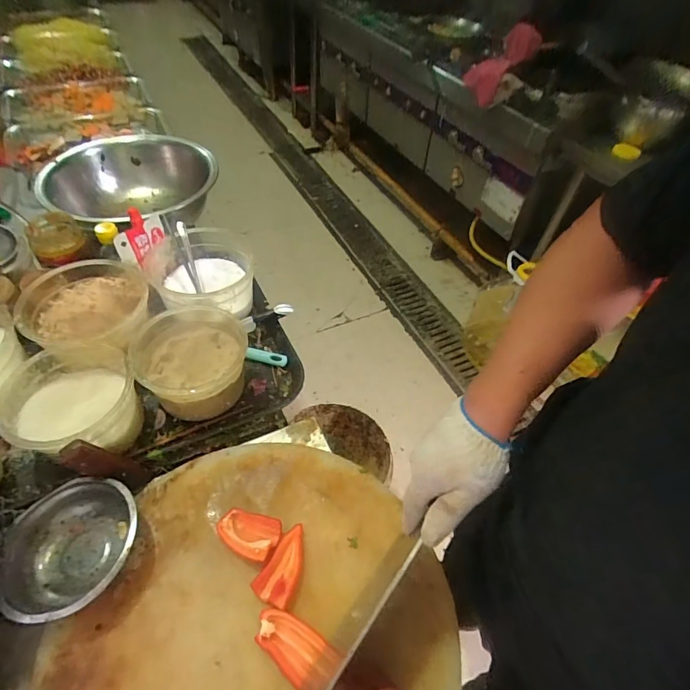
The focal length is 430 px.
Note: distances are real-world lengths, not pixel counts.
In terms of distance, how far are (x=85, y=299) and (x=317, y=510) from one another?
18.84 inches

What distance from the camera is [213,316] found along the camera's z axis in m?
0.649

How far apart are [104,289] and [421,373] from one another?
1251mm

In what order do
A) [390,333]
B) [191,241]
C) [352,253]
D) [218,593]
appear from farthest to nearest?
1. [352,253]
2. [390,333]
3. [191,241]
4. [218,593]

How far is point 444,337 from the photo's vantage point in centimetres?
187.9

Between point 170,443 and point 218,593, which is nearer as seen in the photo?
point 218,593

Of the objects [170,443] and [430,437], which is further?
[170,443]

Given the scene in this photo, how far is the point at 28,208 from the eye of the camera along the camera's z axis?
1001 mm

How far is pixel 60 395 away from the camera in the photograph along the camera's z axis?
1.888 feet

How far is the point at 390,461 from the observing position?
1.133m

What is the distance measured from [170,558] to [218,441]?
159 mm

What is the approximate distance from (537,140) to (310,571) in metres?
1.610

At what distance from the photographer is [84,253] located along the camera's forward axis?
747mm

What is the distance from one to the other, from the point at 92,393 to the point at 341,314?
1.399 meters

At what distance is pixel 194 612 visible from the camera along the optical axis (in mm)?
465

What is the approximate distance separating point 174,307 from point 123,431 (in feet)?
0.655

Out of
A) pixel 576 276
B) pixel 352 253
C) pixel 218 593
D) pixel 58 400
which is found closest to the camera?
pixel 576 276

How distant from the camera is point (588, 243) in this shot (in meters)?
0.409

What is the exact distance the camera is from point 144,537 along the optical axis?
1.654ft

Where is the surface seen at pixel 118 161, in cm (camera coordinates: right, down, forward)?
(-50.5, -40.9, 96.8)

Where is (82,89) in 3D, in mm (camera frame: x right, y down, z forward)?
(-761, -741, 1259)

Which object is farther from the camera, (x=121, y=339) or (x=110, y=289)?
(x=110, y=289)

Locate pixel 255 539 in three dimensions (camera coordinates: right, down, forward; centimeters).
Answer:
(-10.4, 22.4, 50.2)
